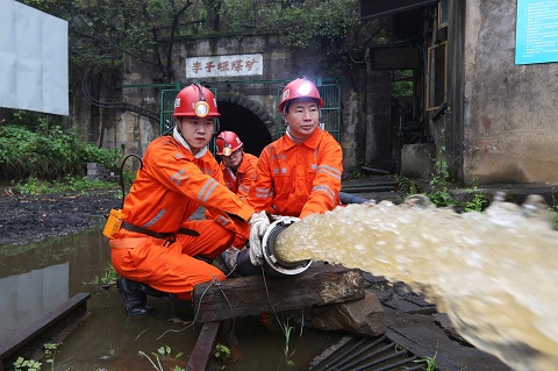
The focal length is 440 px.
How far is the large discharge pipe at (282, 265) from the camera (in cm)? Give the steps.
Endpoints: (287, 217), (287, 275)
True span ≈ 30.7 cm
Apparent span = 275 − 217 = 58 px
Distance = focal length × true span ÷ apparent span = 440 × 30.7 ÷ 58 = 232.9 cm
